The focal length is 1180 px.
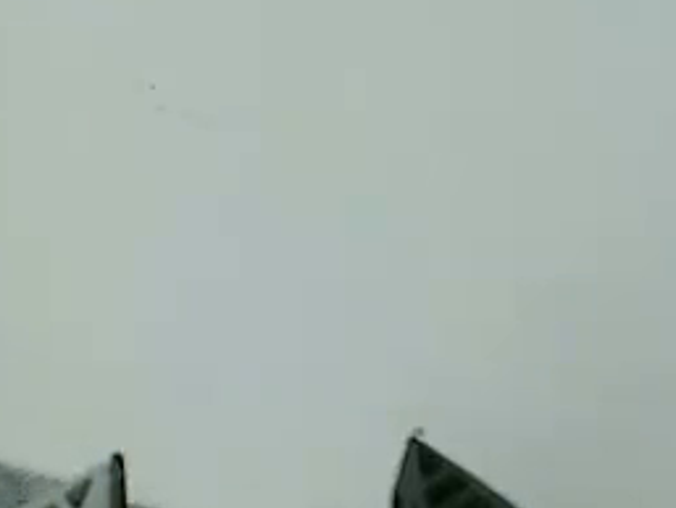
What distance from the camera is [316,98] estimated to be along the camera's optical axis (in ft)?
1.232

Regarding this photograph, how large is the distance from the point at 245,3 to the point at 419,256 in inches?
3.92

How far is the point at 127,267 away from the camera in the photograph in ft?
1.376

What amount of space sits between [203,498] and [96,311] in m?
0.085

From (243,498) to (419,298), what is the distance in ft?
0.366

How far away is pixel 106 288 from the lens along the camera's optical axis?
426 millimetres

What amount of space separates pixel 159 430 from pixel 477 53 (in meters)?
0.189

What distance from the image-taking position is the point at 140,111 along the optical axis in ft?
1.279

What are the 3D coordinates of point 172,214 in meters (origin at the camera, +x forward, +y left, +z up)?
(0.406, 0.057, 0.014)

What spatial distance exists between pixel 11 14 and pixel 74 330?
0.119 m

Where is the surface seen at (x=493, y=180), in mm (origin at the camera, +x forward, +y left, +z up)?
(378, -48, 23)

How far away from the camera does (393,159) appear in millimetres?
380

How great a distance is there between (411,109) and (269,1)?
5.5 cm

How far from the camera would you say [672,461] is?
0.412 m

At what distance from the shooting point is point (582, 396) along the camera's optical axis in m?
0.407

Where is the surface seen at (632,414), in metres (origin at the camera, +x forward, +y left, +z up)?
(0.407, -0.099, -0.054)

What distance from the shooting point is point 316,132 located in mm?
381

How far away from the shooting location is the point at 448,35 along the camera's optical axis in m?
0.359
